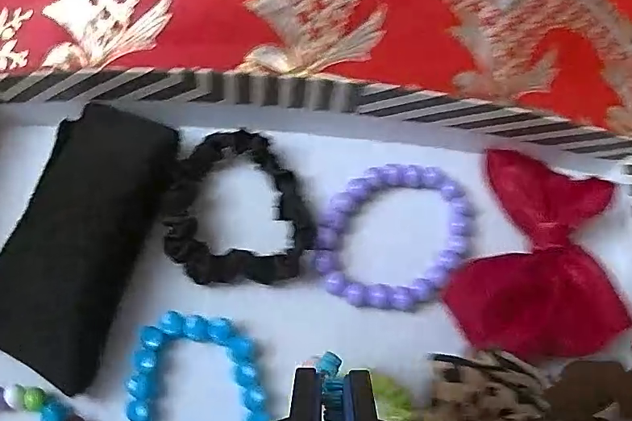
[request] If the black scrunchie should be pushed toward the red bow, do the fingers go on its right or left side in the camera image?
[reply] left
[request] If the black scrunchie and the red bow are sorted by x with reverse=False, which ends up last, the black scrunchie or the red bow?
[reply] the red bow
